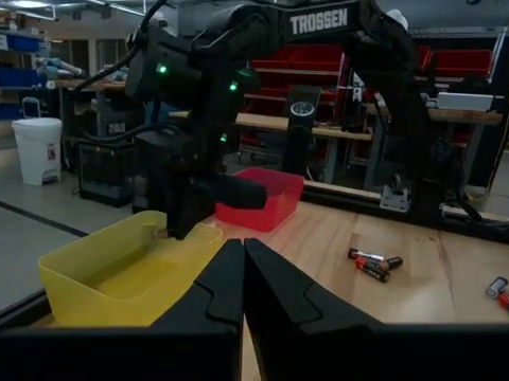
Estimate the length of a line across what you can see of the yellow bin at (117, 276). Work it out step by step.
Actual size ~ 21.3 cm
Edge pixels: (52, 310), (221, 234)
Size in the image = sqrt((221 - 52)**2 + (310 - 234)**2) = 185 px
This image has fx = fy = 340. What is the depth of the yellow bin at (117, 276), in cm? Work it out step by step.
Distance = focal length * actual size / size in the image = 340 * 21.3 / 185 = 39.1 cm
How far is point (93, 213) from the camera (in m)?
2.767
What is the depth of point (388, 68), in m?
0.496
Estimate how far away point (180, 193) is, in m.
0.397
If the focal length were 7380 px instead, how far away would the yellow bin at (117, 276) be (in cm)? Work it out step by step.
Distance = focal length * actual size / size in the image = 7380 * 21.3 / 185 = 849.7 cm
